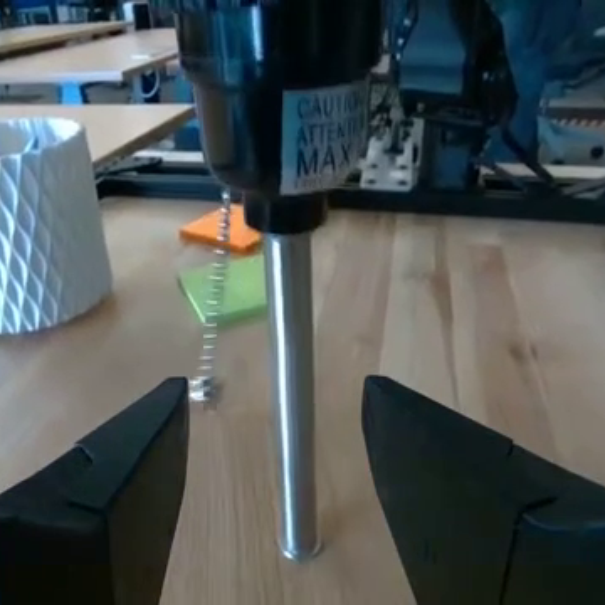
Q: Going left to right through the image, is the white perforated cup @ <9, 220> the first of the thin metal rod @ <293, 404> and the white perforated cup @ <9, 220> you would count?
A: yes
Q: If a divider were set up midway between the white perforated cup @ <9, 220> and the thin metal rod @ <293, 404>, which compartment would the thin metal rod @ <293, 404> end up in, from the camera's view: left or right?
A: right
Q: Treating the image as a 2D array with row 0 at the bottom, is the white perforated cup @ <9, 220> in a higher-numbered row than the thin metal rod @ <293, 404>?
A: yes
